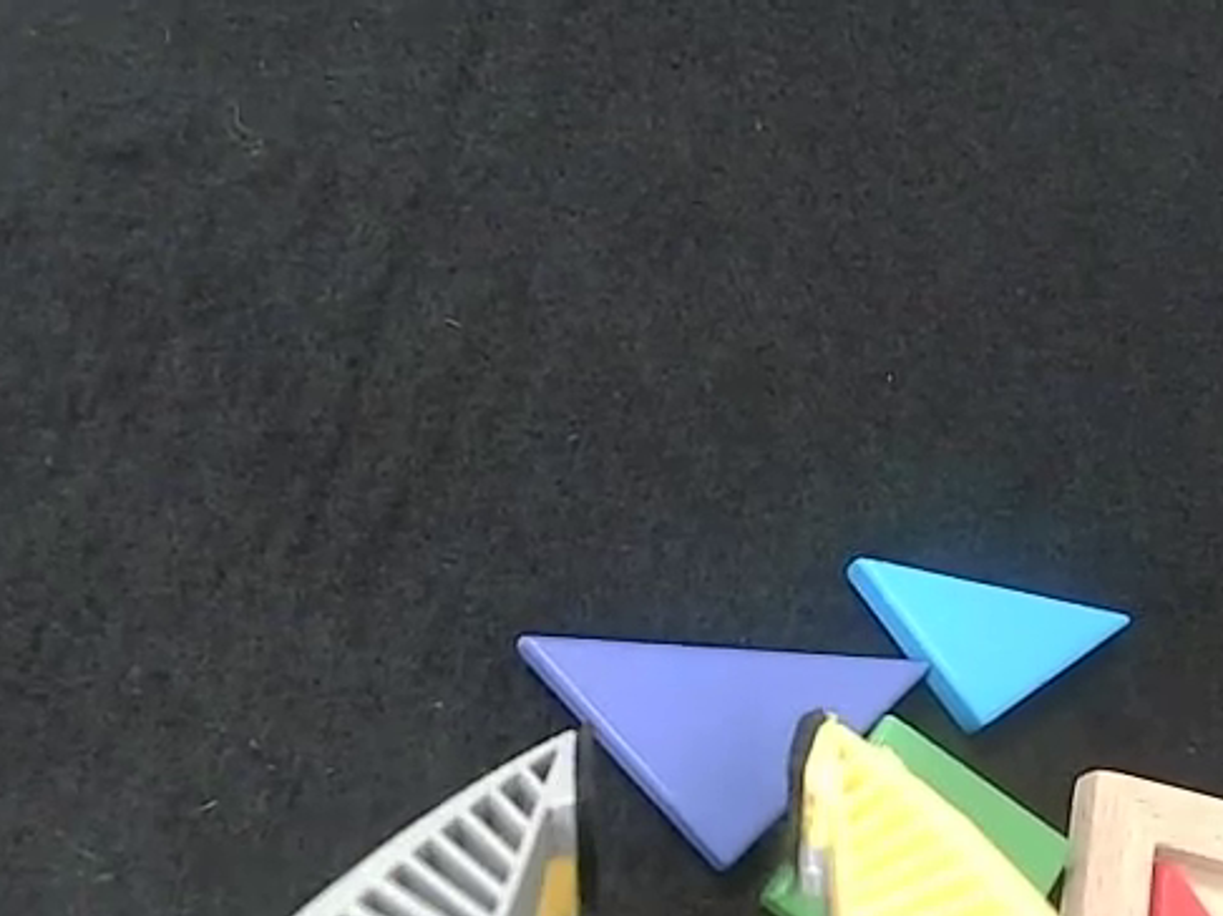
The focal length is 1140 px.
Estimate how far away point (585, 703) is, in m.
0.177
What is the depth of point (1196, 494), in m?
0.210
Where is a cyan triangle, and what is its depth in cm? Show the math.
Location: (992, 642)
Edge pixels: (960, 724), (991, 584)
Apparent size = √((991 − 960)² + (724 − 584)²) = 143 px
Actual size ≈ 2.4 cm
Distance from the camera = focal length × actual size ÷ apparent size = 1140 × 2.4 ÷ 143 = 19.1 cm
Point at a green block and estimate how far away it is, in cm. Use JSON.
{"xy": [1025, 836], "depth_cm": 17.7}
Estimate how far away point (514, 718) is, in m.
0.183
